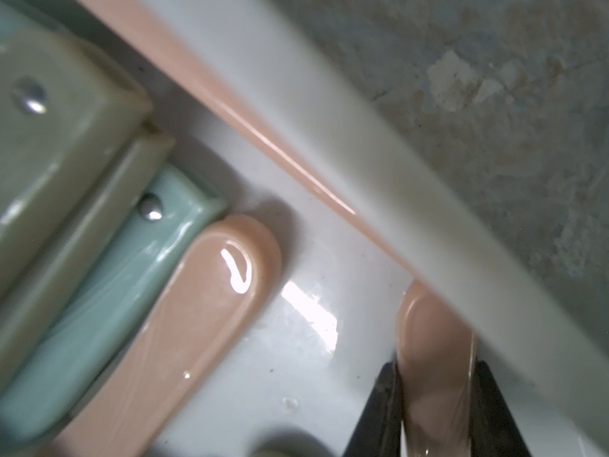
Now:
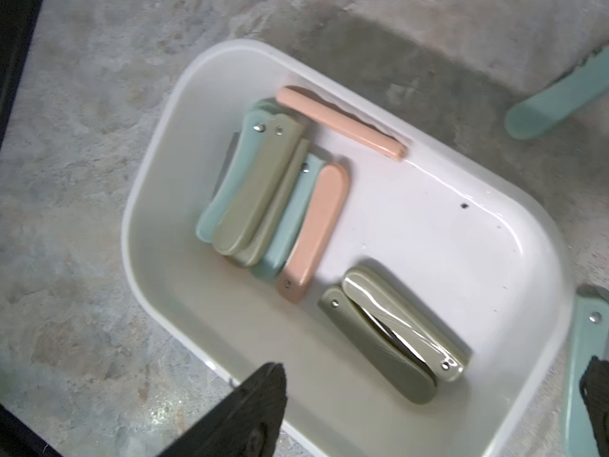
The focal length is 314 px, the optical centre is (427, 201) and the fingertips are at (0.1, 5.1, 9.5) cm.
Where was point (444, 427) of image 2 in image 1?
out of view
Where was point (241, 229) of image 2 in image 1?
out of view
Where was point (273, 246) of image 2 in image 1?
[25, 385]
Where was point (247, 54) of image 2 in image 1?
out of view
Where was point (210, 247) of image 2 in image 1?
out of view
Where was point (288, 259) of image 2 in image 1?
[73, 420]
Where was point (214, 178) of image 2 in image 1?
out of view
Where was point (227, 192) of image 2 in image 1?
out of view
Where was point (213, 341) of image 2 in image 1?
out of view
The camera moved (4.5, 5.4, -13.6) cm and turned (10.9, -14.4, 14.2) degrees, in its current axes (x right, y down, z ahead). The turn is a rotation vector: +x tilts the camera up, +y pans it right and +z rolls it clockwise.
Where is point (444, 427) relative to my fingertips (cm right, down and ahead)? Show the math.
Same point in image 1: out of view, so can't triangulate
Depth ≈ 20.3 cm
Right of the camera ≈ 1.1 cm
Down from the camera ≈ 13.7 cm
From the fingertips = (right, down, depth) − fingertips = (1.1, 13.7, 20.3) − (0.1, 5.1, 9.5) = (1.0, 8.6, 10.8) cm
Would closing now pinch that exact spot? no
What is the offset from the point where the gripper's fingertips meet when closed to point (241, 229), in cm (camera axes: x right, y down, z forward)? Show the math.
Same point in image 1: out of view, so can't triangulate
Depth ≈ 21.6 cm
Right of the camera = (x − centre x) × depth ÷ focal length = (241 − 427) × 21.6 ÷ 314 = -12.8 cm
Down from the camera = (y − centre y) × depth ÷ focal length = (229 − 201) × 21.6 ÷ 314 = 1.9 cm
From the fingertips = (right, down, depth) − fingertips = (-12.8, 1.9, 21.6) − (0.1, 5.1, 9.5) = (-12.9, -3.2, 12.1) cm
Would closing now pinch that exact spot? no
